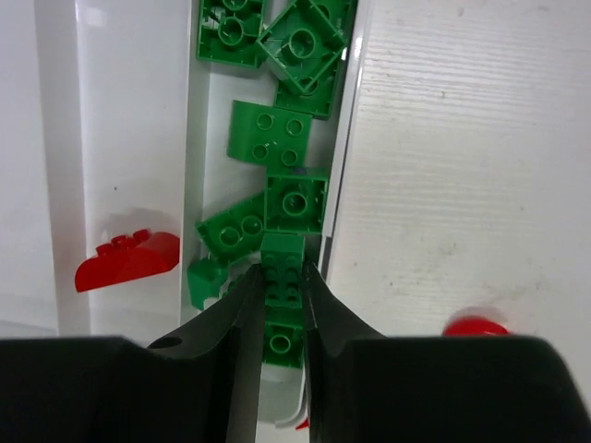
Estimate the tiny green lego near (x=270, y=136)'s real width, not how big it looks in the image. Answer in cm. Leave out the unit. 3.0
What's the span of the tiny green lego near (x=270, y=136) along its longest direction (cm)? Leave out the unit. 4.4
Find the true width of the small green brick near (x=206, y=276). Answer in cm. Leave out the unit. 2.1
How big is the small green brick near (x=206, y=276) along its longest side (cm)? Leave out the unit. 3.0
